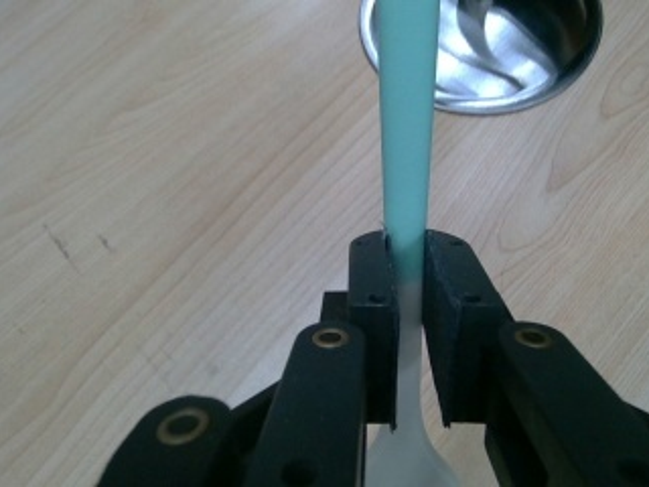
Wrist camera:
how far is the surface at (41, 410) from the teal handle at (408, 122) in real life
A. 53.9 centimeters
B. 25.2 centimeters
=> B.
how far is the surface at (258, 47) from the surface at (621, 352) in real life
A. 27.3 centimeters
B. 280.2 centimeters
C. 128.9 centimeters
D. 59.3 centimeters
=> A.
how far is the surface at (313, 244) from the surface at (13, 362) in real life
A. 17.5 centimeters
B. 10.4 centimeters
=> A.
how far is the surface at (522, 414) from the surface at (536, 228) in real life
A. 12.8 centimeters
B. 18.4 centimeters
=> B.
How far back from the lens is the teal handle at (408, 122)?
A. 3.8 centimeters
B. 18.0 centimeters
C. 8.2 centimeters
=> C.
